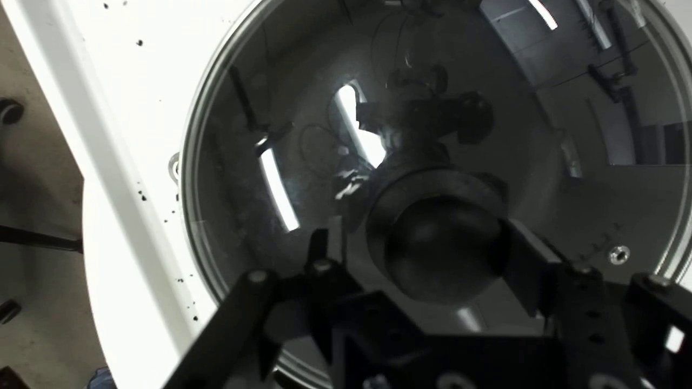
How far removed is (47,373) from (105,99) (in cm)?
164.0

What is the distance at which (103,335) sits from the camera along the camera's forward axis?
389 millimetres

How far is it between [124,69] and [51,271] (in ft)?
4.348

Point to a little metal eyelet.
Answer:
(619,254)

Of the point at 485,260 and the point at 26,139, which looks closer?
the point at 485,260

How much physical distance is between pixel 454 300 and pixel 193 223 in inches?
5.49

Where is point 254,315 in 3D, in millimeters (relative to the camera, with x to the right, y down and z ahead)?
(-23, 30, 99)

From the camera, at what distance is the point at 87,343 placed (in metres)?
1.388

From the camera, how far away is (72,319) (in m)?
1.359

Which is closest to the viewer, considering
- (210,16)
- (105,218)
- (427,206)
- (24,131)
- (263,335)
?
(263,335)

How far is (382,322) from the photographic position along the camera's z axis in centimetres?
9.1

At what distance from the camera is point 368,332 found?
8.8cm

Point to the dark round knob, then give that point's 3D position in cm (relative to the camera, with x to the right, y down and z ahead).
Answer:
(445, 254), at (3.6, 2.1, 14.5)

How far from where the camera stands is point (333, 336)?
10.2 centimetres

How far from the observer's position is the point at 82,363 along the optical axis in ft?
4.671

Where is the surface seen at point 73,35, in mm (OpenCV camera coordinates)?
(-198, -116, 287)

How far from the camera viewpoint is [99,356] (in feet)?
4.589

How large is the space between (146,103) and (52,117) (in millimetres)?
1047

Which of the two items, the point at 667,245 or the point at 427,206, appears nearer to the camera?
the point at 427,206
